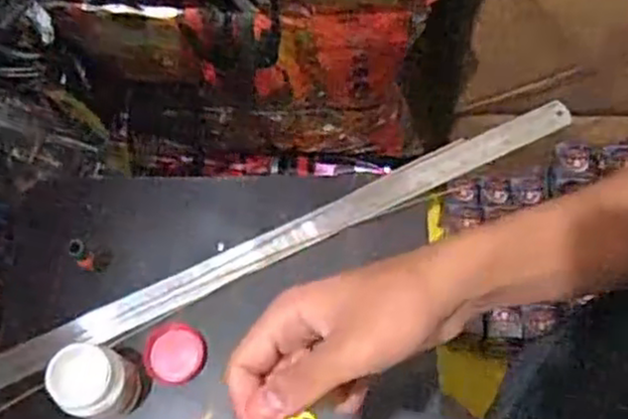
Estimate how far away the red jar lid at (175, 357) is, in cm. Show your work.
Opposite edges: (144, 353), (207, 353)
Physical size ≈ 5.7 cm
Apparent size = 207 − 144 = 63 px
Focal length ≈ 730 px
Depth = focal length × physical size / apparent size = 730 × 5.7 / 63 = 66.0 cm
